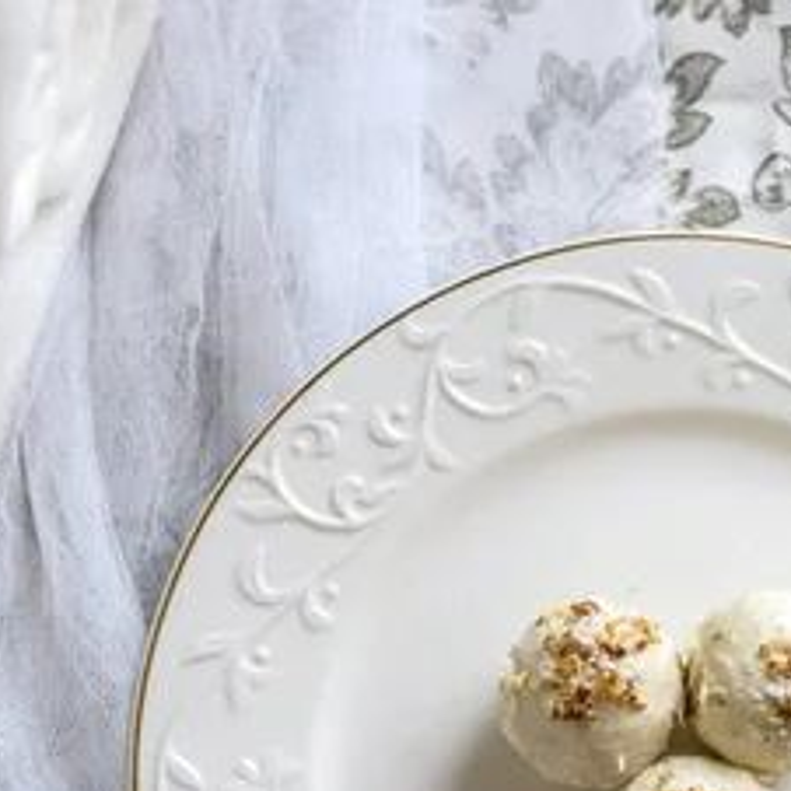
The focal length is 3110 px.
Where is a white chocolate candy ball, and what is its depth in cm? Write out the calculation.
Location: (593, 694)
Opposite edges: (540, 771), (645, 617)
Apparent span = √((645 − 540)² + (771 − 617)²) = 186 px
Physical span ≈ 4.5 cm
Depth = focal length × physical span ÷ apparent span = 3110 × 4.5 ÷ 186 = 75.2 cm
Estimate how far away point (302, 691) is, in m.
0.776
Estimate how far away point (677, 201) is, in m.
0.796
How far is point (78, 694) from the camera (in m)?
0.777
